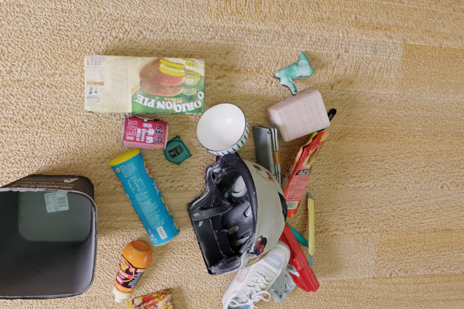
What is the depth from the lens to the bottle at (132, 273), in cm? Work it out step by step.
Edges: (148, 244), (114, 300)
Real span across the line of sight ≈ 14.9 cm
Apparent span = √((148 − 114)² + (300 − 244)²) = 66 px
Focal length ≈ 400 px
Depth = focal length × real span ÷ apparent span = 400 × 14.9 ÷ 66 = 90.3 cm
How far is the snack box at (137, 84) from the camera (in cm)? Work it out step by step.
Edges: (85, 84), (204, 84)
Real span across the line of sight ≈ 24.7 cm
Apparent span = 204 − 85 = 119 px
Depth = focal length × real span ÷ apparent span = 400 × 24.7 ÷ 119 = 83.0 cm
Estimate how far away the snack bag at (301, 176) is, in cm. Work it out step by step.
Edges: (323, 130), (287, 217)
Real span across the line of sight ≈ 21.5 cm
Apparent span = √((323 − 287)² + (217 − 130)²) = 94 px
Depth = focal length × real span ÷ apparent span = 400 × 21.5 ÷ 94 = 91.5 cm
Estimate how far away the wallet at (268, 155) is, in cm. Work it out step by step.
Edges: (272, 127), (280, 184)
Real span across the line of sight ≈ 13.1 cm
Apparent span = √((280 − 272)² + (184 − 127)²) = 58 px
Depth = focal length × real span ÷ apparent span = 400 × 13.1 ÷ 58 = 90.3 cm
